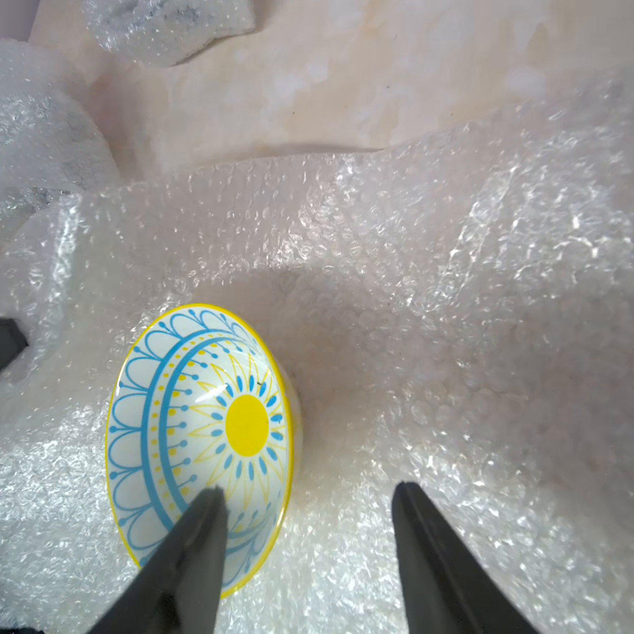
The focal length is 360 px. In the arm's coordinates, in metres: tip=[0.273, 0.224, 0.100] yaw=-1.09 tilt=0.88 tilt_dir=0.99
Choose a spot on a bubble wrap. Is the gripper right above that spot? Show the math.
Bubble wrap: pixel (6, 139)
Going straight down, the gripper lands at: (406, 468)
Error right in the picture ≈ -0.286 m
Error up in the picture ≈ 0.223 m
Picture right, in the arm's axes = (cos(yaw), sin(yaw)) = (cos(-1.09), sin(-1.09)) = (0.462, -0.887)
Picture up, in the arm's axes = (-sin(yaw), cos(yaw)) = (0.887, 0.462)
Move = error right × picture right + error up × picture up = -0.286 × (0.462, -0.887) + 0.223 × (0.887, 0.462) = (0.066, 0.357) m
Target = tip + move = (0.273, 0.224) + (0.066, 0.357) = (0.339, 0.581) m
Distance to move = √(0.066² + 0.357²) = 0.363 m
Lined up (within 0.02 m)? 0.363 ≥ 0.02, so no
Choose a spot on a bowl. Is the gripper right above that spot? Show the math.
Bowl: pixel (203, 419)
Going straight down, the gripper lands at: (406, 468)
Error right in the picture ≈ -0.111 m
Error up in the picture ≈ 0.020 m
Picture right, in the arm's axes = (cos(yaw), sin(yaw)) = (cos(-1.09), sin(-1.09)) = (0.462, -0.887)
Picture up, in the arm's axes = (-sin(yaw), cos(yaw)) = (0.887, 0.462)
Move = error right × picture right + error up × picture up = -0.111 × (0.462, -0.887) + 0.020 × (0.887, 0.462) = (-0.034, 0.108) m
Target = tip + move = (0.273, 0.224) + (-0.034, 0.108) = (0.239, 0.332) m
Distance to move = √((-0.034)² + 0.108²) = 0.113 m
Lined up (within 0.02 m)? 0.113 ≥ 0.02, so no
